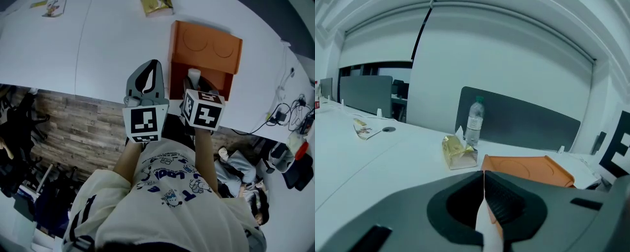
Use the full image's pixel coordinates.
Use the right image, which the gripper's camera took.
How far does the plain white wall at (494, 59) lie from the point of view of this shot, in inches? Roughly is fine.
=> 25 in
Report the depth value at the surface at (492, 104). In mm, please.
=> 455 mm
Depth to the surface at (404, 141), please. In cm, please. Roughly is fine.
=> 38 cm
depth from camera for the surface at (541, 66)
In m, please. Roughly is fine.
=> 0.61 m
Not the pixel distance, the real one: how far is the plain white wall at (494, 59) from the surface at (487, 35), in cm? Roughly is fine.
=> 22 cm
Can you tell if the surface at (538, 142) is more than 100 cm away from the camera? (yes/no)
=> no
